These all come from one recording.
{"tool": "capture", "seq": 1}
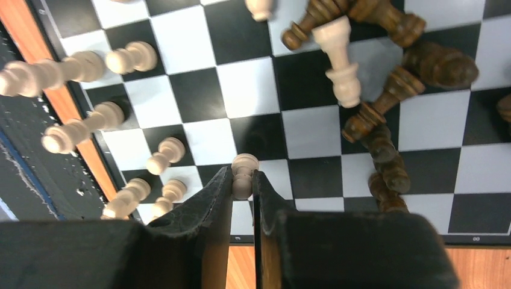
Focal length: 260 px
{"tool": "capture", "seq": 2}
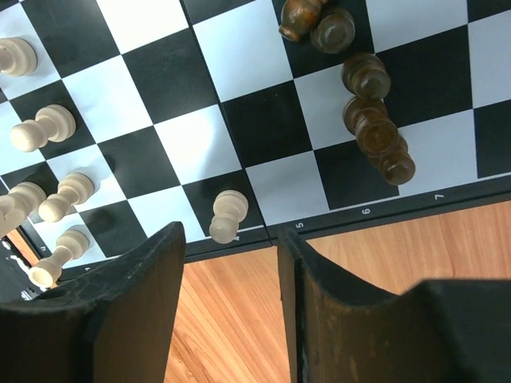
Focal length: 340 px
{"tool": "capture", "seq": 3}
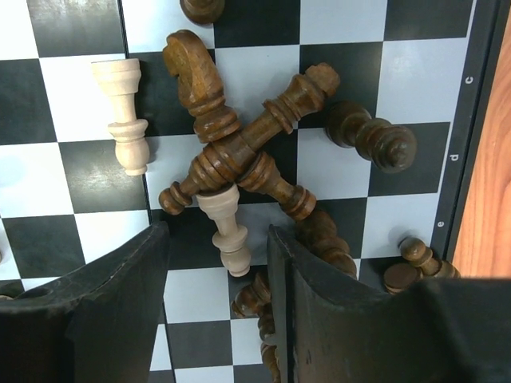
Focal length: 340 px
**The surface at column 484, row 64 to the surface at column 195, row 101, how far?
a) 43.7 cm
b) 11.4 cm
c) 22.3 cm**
b)

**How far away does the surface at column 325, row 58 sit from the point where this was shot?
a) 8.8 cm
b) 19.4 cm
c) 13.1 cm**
c)

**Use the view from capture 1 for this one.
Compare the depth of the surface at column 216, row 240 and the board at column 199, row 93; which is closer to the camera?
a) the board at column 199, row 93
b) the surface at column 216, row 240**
b)

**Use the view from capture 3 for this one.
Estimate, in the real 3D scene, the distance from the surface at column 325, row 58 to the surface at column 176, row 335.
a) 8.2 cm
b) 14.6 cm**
b)

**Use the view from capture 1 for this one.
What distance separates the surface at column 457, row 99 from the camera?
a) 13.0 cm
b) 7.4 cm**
a)

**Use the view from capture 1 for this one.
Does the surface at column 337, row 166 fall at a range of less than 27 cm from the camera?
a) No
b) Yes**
b)

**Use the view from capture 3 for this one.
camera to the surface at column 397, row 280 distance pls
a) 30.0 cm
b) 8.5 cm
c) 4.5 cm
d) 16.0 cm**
d)

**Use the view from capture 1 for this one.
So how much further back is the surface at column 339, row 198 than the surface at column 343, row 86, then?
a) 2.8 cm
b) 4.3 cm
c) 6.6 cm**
b)

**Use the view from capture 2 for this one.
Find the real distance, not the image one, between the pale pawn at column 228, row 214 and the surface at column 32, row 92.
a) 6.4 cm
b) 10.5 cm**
b)

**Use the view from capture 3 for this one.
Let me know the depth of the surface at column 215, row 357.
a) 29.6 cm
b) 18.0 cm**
b)

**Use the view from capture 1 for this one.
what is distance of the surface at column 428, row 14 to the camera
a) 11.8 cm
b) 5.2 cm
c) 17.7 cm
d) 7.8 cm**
a)

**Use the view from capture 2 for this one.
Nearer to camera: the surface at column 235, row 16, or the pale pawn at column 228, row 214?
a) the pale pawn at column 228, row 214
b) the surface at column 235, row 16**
b)

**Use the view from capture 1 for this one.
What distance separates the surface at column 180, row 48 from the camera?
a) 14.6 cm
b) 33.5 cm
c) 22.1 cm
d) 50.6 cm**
a)

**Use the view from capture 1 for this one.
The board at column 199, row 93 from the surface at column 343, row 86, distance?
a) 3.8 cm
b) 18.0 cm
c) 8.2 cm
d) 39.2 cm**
c)

